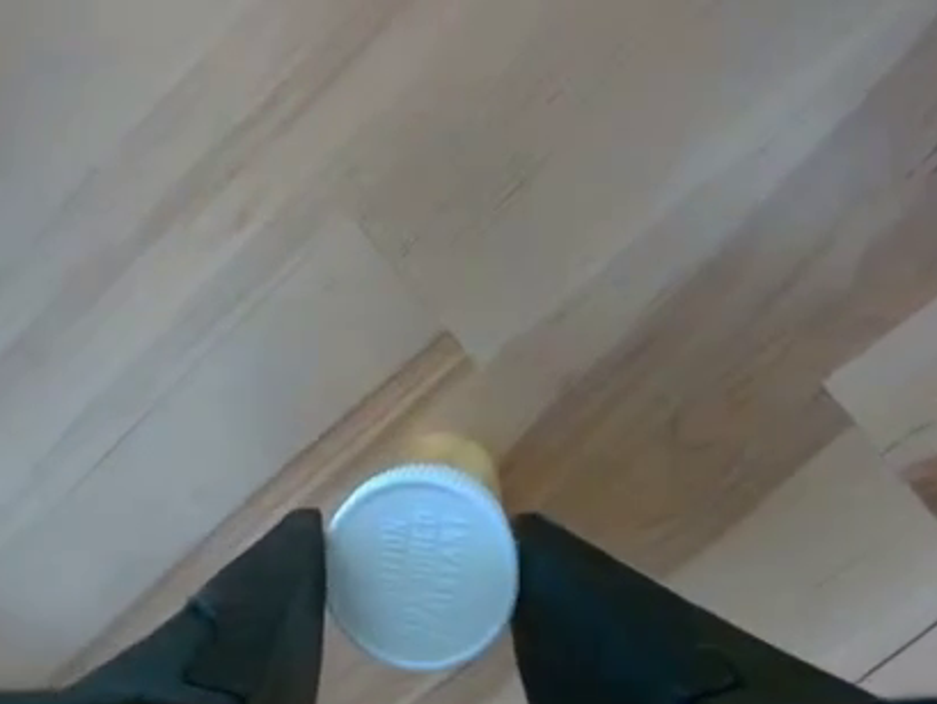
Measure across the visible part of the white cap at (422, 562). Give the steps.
Real span ≈ 2.8 cm
Opposite edges: (422, 466), (422, 670)
Apparent span = 670 - 466 = 204 px
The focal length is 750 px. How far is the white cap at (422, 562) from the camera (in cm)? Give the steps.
Depth = focal length × real span / apparent span = 750 × 2.8 / 204 = 10.3 cm
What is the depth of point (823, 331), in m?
0.149
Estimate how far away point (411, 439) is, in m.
0.166
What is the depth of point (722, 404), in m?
0.154
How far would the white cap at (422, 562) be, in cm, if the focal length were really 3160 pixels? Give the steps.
Depth = focal length × real span / apparent span = 3160 × 2.8 / 204 = 43.4 cm
